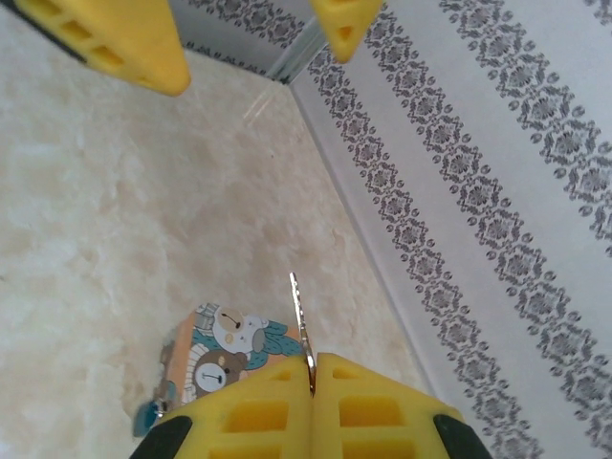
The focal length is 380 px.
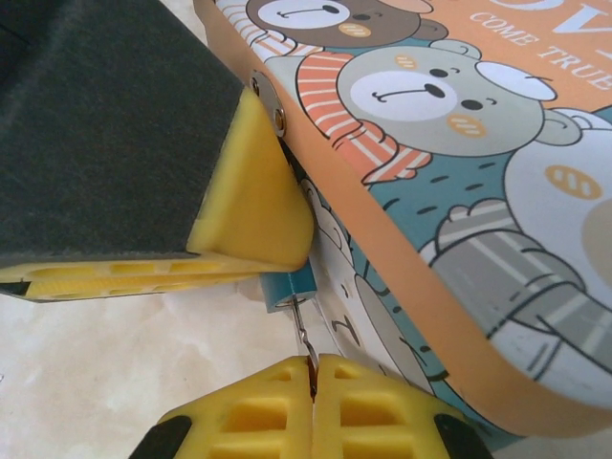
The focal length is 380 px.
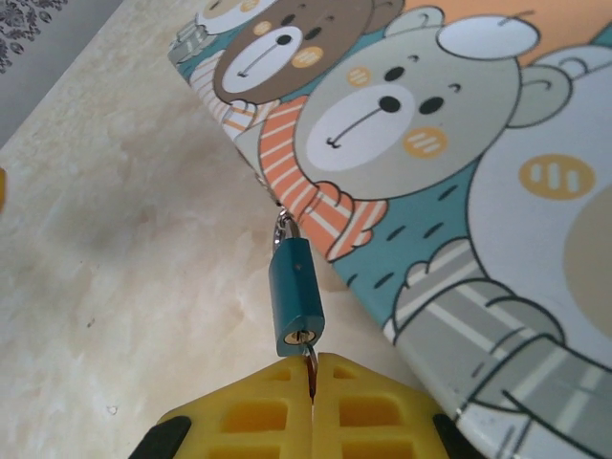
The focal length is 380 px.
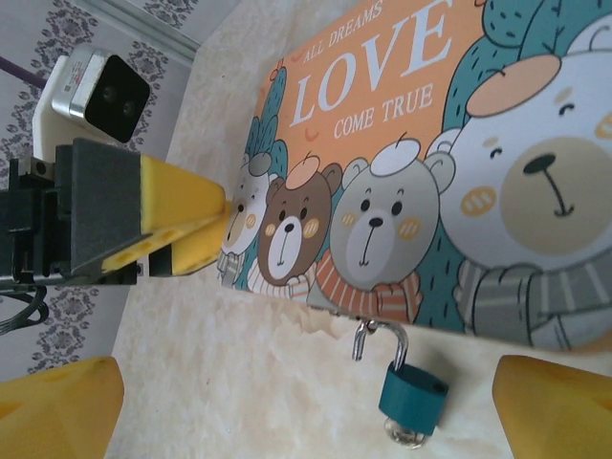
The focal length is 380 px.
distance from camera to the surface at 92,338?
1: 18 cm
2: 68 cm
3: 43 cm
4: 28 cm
2
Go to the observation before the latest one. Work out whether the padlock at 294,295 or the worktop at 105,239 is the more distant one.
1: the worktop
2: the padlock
1
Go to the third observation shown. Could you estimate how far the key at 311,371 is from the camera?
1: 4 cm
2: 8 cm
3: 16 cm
2
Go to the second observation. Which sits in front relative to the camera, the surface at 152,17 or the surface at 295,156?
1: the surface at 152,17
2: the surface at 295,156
1
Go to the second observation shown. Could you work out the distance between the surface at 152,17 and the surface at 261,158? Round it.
3 cm
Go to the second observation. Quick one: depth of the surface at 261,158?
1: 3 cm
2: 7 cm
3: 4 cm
2
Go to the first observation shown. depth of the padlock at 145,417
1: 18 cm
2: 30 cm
2
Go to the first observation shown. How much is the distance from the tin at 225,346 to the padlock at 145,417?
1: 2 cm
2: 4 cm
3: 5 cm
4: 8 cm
4
